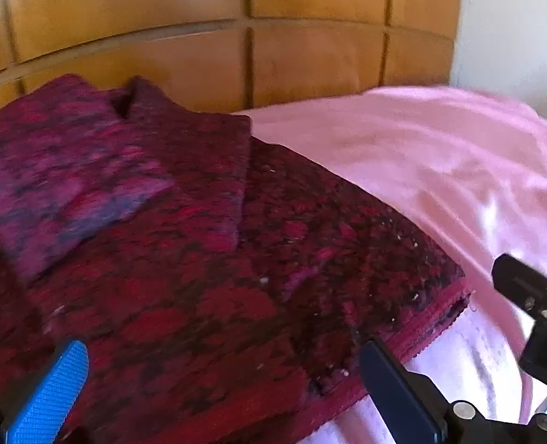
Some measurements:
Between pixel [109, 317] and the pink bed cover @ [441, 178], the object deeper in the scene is the pink bed cover @ [441, 178].
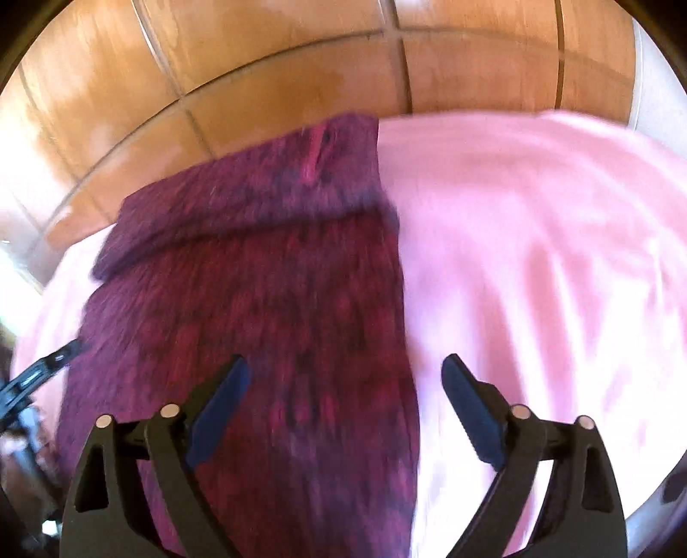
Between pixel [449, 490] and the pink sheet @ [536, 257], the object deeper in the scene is the pink sheet @ [536, 257].
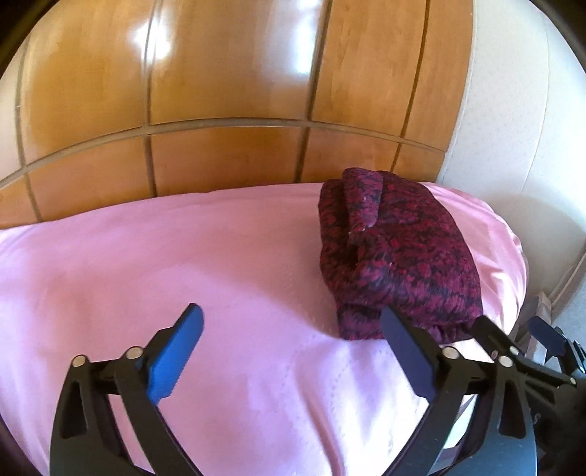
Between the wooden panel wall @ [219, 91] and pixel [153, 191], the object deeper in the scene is pixel [153, 191].
